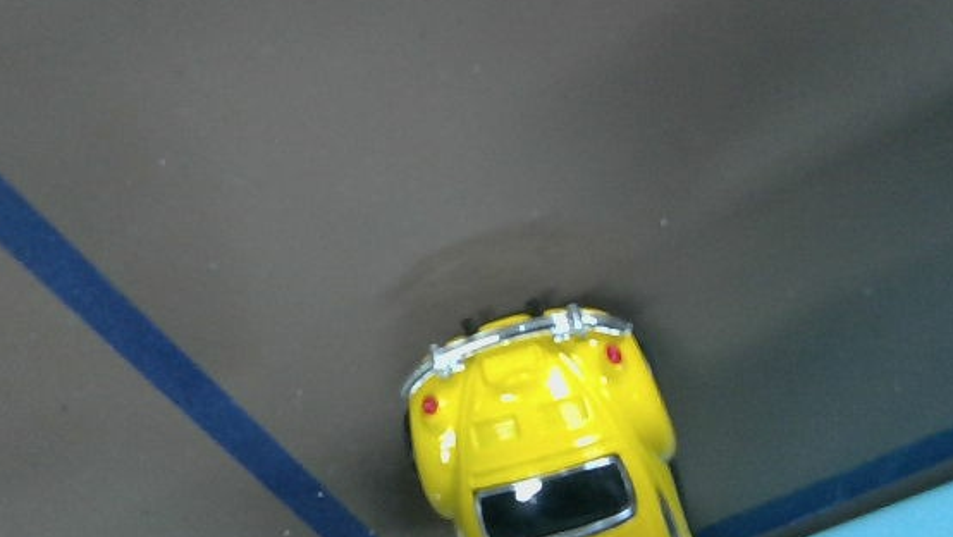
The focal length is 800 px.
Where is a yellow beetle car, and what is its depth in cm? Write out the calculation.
Location: (541, 431)
Endpoints: (458, 535), (674, 480)
Apparent size = √((674 - 458)² + (535 - 480)²) = 223 px
Actual size ≈ 4.0 cm
Distance = focal length · actual size / apparent size = 800 · 4.0 / 223 = 14.3 cm
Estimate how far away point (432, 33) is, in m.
0.122
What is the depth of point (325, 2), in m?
0.119
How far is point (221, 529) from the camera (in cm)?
17.8
